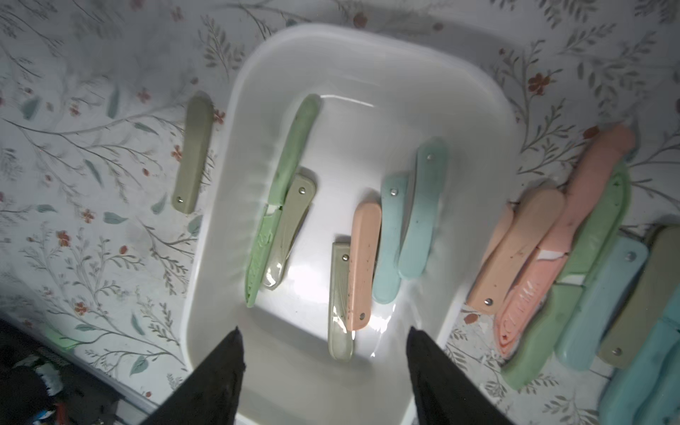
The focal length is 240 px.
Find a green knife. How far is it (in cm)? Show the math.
Position in the image: (308, 111)
Endpoints: (245, 294), (313, 94)
Size in pixels = sqrt((313 - 245)^2 + (294 - 94)^2) = 211 px
Real size: about 17.3 cm
Depth = focal length * real size / size in pixels = 240 * 17.3 / 211 = 19.7 cm
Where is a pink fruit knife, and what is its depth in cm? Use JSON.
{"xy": [607, 142], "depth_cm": 15.7}
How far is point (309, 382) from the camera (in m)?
0.186
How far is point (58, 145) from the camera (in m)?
0.255
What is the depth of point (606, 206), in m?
0.163
